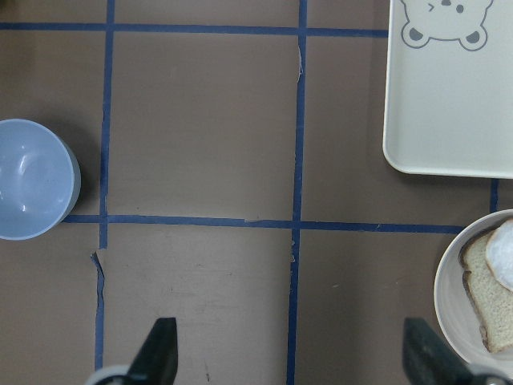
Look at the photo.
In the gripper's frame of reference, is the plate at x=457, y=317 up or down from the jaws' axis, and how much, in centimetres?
Go 12.3 cm down.

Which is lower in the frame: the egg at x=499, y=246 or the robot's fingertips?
The robot's fingertips are lower in the frame.

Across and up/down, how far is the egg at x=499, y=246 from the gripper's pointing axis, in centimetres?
It's 27.0 cm right and 3.3 cm down.

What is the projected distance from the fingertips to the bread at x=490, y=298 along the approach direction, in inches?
Roughly 10.7 in.

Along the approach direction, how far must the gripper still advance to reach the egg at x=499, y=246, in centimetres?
I'd say 27.0 cm.

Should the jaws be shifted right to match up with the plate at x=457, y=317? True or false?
True

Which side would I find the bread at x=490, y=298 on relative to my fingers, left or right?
Confirmed: right.

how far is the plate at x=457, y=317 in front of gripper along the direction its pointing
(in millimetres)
278 mm or so.

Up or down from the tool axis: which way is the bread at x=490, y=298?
Go down.

